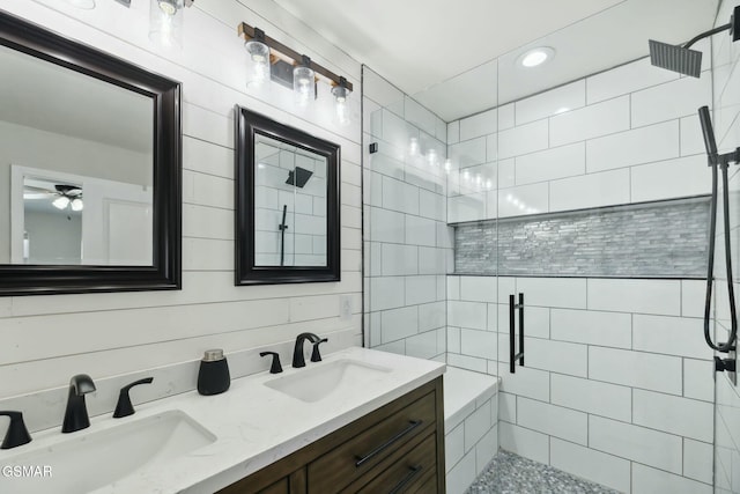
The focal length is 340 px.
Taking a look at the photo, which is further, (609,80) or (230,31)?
(609,80)

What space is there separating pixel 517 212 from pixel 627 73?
88cm

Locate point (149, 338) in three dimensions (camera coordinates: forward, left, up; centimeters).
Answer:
(112, 72, -30)

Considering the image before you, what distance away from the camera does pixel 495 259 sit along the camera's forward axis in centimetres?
219

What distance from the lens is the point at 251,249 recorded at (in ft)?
4.61

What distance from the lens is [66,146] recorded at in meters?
0.99

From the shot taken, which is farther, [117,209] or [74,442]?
[117,209]

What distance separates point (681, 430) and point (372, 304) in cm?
162

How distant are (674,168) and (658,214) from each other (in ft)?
0.74

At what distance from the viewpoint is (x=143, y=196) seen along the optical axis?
112 cm

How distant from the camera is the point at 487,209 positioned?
7.34ft

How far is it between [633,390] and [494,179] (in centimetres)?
137

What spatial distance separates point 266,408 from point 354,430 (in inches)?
10.8

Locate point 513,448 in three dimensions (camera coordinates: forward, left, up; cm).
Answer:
(216, -91, -127)

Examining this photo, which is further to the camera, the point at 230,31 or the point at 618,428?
the point at 618,428

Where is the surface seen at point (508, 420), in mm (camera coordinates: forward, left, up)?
(2195, -882, -1107)

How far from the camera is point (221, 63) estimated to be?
1.35 m

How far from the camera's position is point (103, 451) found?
34.9 inches

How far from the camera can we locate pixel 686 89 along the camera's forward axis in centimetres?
160

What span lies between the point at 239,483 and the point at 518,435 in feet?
6.44

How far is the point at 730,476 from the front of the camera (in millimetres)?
1259

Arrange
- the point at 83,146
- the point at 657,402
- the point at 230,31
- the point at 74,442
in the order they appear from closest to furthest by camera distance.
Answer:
1. the point at 74,442
2. the point at 83,146
3. the point at 230,31
4. the point at 657,402

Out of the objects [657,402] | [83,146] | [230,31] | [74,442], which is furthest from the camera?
[657,402]
